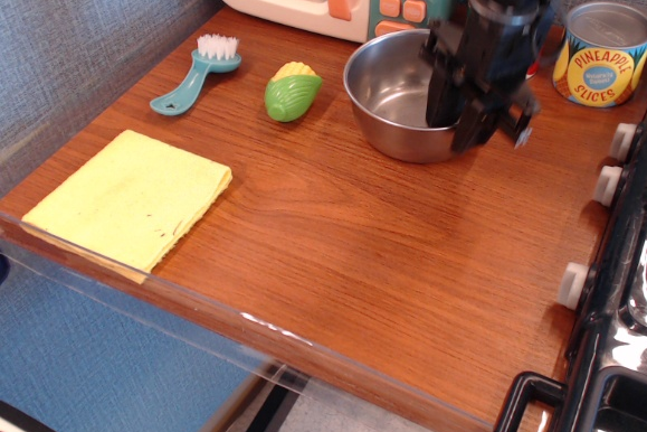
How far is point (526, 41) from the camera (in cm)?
41.4
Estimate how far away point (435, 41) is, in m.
0.46
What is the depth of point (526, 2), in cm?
38.5
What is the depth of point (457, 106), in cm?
47.6
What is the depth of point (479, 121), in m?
0.43
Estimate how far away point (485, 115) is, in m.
0.42
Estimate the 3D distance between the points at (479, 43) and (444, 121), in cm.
8.3
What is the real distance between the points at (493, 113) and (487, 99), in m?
0.01
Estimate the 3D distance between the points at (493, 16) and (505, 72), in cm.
4.9
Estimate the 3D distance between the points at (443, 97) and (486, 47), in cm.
6.1
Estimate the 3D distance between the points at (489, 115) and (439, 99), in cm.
4.3
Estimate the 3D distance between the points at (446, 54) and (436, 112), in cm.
4.1
